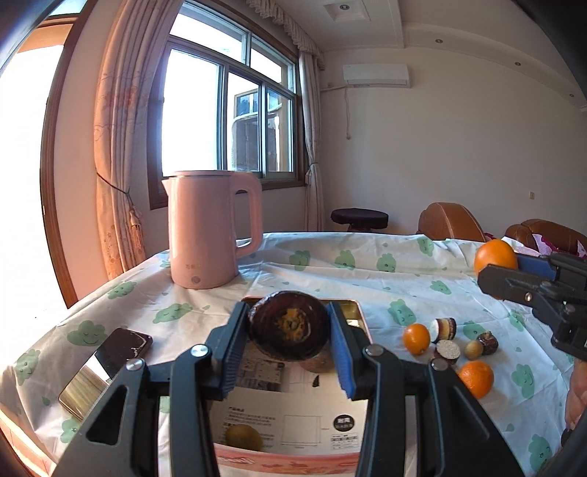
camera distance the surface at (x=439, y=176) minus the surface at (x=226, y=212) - 158.4 cm
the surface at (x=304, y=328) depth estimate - 10.1 cm
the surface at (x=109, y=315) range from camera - 25.4 cm
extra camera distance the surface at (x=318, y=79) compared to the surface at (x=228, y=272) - 164.0 cm
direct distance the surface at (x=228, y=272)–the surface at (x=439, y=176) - 254.1 cm
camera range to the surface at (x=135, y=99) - 60.5 cm
